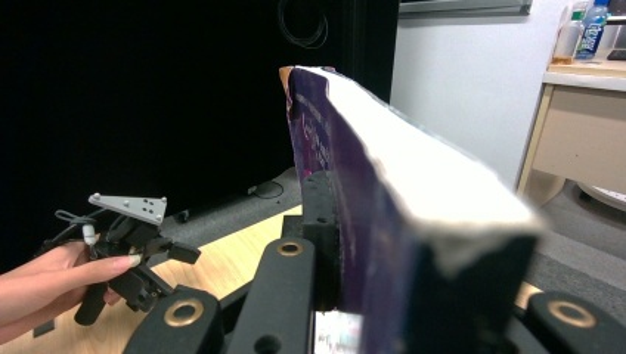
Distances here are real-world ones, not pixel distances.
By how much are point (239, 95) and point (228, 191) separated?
48.9 cm

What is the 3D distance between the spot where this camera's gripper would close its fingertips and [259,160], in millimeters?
1594

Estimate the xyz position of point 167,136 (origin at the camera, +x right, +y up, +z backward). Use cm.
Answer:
(-59.2, 16.5, -131.4)

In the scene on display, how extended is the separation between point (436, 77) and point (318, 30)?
606 millimetres

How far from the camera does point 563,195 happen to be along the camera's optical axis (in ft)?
5.648

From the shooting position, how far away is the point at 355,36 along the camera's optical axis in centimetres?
143.8

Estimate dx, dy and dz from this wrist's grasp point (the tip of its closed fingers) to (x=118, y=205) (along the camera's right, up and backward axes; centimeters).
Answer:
(-20.9, -2.4, -21.9)

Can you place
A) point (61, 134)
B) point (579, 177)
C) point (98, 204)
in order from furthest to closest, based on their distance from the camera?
point (579, 177) > point (61, 134) > point (98, 204)

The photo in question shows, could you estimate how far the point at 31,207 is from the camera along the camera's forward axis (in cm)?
109.9

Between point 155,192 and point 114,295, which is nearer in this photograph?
point 114,295

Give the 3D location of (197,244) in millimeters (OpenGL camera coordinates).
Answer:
(-522, -308, -1457)

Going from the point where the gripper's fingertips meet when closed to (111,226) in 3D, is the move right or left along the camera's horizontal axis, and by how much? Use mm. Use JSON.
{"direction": "left", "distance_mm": 231}

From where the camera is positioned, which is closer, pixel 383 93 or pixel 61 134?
pixel 61 134

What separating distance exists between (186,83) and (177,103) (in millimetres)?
90

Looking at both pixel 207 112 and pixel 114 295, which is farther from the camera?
pixel 207 112

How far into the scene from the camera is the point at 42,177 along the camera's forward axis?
1.084m

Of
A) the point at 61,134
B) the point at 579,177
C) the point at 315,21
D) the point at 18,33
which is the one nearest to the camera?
the point at 18,33

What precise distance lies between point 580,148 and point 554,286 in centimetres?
52.8

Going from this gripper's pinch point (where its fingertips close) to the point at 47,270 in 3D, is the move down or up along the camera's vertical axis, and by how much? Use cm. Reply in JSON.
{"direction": "down", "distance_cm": 8.9}

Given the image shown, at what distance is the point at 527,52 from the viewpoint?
1.208 meters

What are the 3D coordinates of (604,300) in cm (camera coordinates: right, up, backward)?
(100.3, -42.4, -109.3)

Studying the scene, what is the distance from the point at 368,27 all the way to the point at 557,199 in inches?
52.64

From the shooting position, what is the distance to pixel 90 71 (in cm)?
105.4

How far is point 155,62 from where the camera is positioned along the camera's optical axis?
3.844 ft

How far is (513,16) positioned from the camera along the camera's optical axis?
3.973 feet

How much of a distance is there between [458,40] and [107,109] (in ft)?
4.715

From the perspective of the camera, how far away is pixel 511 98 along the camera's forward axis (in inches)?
51.20
